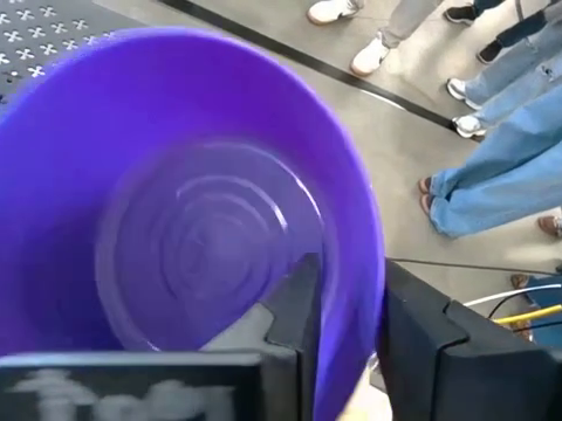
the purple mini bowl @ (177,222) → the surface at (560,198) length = 1422 millimetres
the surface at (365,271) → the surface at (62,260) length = 101 millimetres
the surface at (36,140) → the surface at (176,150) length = 44 millimetres
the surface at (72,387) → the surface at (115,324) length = 117 millimetres
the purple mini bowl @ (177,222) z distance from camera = 142 millimetres
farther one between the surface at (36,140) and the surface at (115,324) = the surface at (115,324)
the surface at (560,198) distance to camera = 1184 millimetres
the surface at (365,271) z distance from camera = 96 millimetres
